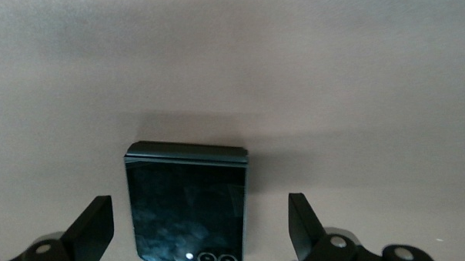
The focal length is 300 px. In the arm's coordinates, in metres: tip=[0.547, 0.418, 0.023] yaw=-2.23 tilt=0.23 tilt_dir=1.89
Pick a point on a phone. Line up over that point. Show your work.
Phone: at (186, 188)
Going straight down, the gripper lands at: (202, 194)
Offset right in the picture ≈ -0.009 m
Offset up in the picture ≈ 0.005 m
Picture right, in the arm's axes = (cos(yaw), sin(yaw)) = (cos(-2.23), sin(-2.23)) = (-0.612, -0.790)
Picture up, in the arm's axes = (-sin(yaw), cos(yaw)) = (0.790, -0.612)
Move = offset right · picture right + offset up · picture up = -0.009 · (-0.612, -0.790) + 0.005 · (0.790, -0.612) = (0.009, 0.004) m
Goal = tip + move = (0.547, 0.418) + (0.009, 0.004) = (0.556, 0.422) m
Length of the move = √(0.009² + 0.004²) = 0.010 m
Lined up already (within 0.02 m)? 0.010 < 0.02, so yes
